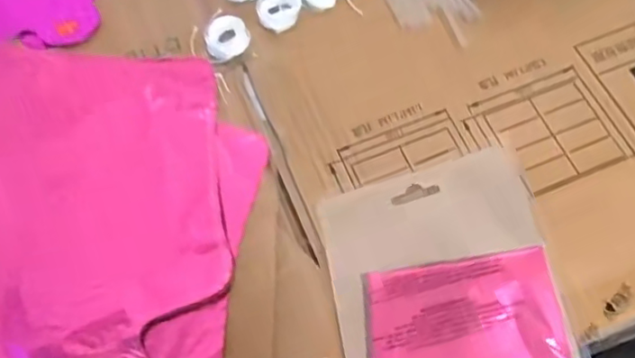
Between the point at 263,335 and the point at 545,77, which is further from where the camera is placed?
the point at 545,77

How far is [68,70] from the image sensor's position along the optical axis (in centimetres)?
42.2

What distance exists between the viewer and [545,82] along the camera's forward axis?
378 millimetres

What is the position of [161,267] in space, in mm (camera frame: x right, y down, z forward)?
(-87, 50, 340)

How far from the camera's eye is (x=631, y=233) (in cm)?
32.4

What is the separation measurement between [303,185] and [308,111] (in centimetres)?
5.3

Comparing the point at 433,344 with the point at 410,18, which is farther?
the point at 410,18

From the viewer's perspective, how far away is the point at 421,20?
1.339ft

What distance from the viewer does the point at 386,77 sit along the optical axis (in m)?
0.39

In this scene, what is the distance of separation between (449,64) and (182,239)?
20.1cm

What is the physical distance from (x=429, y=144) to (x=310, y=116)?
0.08m

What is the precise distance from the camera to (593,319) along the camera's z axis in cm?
30.6

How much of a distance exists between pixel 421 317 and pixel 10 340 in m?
0.22

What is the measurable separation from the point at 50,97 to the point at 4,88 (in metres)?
0.04

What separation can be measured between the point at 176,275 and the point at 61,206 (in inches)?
3.55

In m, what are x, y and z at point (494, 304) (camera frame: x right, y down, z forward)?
(0.088, 0.062, 0.291)

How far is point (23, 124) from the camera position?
0.41 metres

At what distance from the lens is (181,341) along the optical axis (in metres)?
0.32

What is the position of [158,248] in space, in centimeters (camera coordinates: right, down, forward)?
(-9.0, 4.0, 34.7)

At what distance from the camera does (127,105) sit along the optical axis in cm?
40.2

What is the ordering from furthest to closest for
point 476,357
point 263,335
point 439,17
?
point 439,17 → point 263,335 → point 476,357

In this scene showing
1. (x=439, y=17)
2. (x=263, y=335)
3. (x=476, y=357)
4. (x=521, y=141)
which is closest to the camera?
(x=476, y=357)

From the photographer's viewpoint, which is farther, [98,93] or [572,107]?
[98,93]
